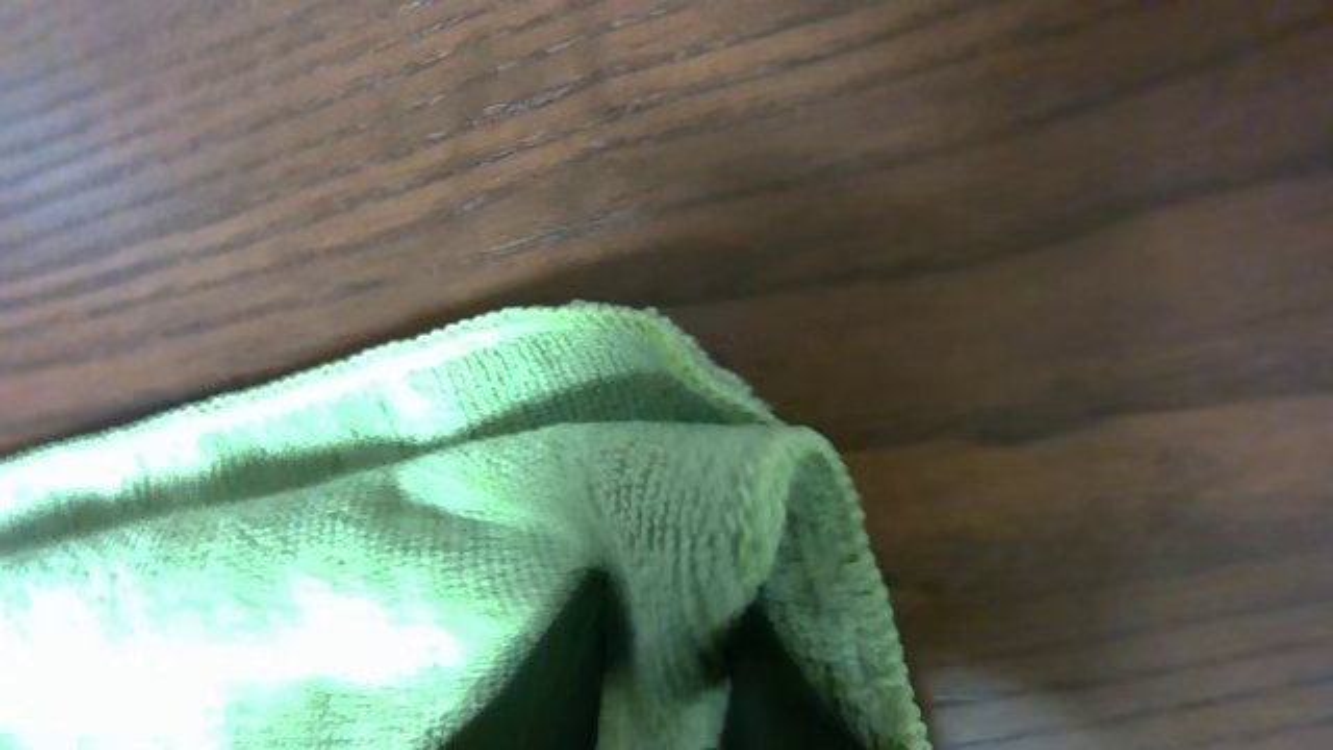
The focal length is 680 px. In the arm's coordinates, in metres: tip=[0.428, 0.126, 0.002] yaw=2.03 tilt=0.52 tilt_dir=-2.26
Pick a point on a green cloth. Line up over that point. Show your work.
Green cloth: pixel (298, 553)
Going straight down, the gripper lands at: (658, 620)
Error right in the picture ≈ -0.063 m
Error up in the picture ≈ 0.004 m
Picture right, in the arm's axes = (cos(yaw), sin(yaw)) = (cos(2.03), sin(2.03)) = (-0.443, 0.896)
Picture up, in the arm's axes = (-sin(yaw), cos(yaw)) = (-0.896, -0.443)
Move = error right · picture right + error up · picture up = -0.063 · (-0.443, 0.896) + 0.004 · (-0.896, -0.443) = (0.024, -0.058) m
New position = tip + move = (0.428, 0.126) + (0.024, -0.058) = (0.452, 0.068) m
Length of the move = √(0.024² + (-0.058)²) = 0.063 m
Lined up before the move (within 0.02 m)? 0.063 ≥ 0.02, so no
